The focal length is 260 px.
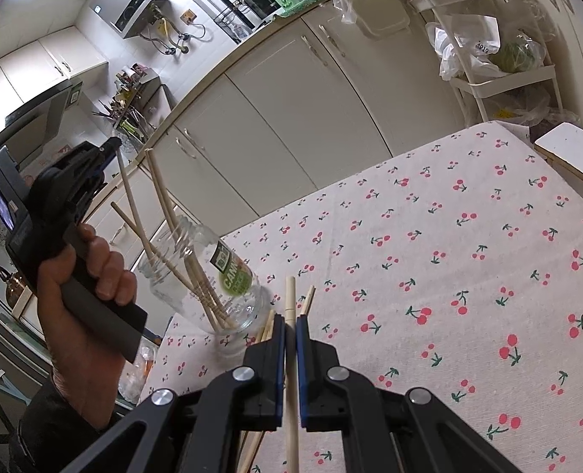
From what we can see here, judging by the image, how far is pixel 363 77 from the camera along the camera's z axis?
2.431ft

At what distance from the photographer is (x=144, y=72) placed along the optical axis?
4.224ft

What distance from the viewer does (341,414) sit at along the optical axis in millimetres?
61

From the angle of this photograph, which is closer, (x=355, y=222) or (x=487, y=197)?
(x=487, y=197)

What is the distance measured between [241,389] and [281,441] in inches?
4.43

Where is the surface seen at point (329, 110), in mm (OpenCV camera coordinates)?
(136, -466, 871)

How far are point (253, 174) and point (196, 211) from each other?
50.0 centimetres

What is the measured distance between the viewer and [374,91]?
769 mm

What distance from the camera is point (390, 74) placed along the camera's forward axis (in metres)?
0.701

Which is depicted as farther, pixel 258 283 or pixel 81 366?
pixel 258 283

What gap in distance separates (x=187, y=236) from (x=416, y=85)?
34.41 inches

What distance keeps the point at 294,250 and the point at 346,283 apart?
0.301 feet

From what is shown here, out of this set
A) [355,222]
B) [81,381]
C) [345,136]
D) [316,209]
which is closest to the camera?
[81,381]

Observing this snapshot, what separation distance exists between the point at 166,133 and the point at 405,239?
4.055 ft

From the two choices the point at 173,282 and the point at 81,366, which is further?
the point at 173,282

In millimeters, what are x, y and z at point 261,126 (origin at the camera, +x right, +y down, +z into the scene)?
(-119, -445, 983)

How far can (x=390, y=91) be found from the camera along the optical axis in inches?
29.43

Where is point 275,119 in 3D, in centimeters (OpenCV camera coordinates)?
(-6.0, -45.9, 95.1)

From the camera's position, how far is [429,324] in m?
0.138

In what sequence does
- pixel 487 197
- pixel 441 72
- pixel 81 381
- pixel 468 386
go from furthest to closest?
pixel 441 72, pixel 487 197, pixel 81 381, pixel 468 386

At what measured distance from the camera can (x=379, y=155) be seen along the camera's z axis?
956mm

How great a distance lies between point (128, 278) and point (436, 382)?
0.717 feet

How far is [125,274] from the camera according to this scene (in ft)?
0.556
